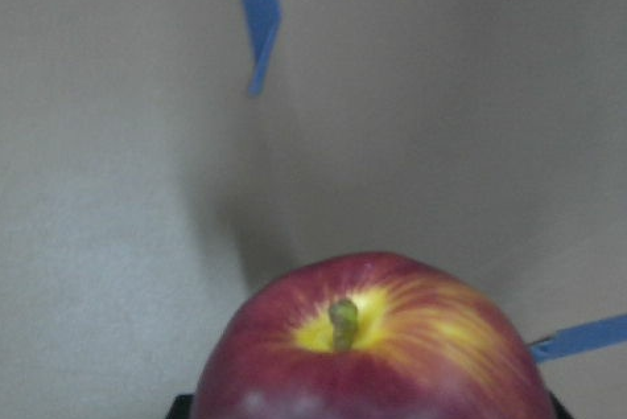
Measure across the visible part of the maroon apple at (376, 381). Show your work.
Physical size ~ 7.4 cm
Edge pixels: (199, 381), (541, 381)
Apparent size = 541 - 199 = 342 px
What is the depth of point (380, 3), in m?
0.171
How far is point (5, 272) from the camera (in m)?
0.180
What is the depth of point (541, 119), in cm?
18.2
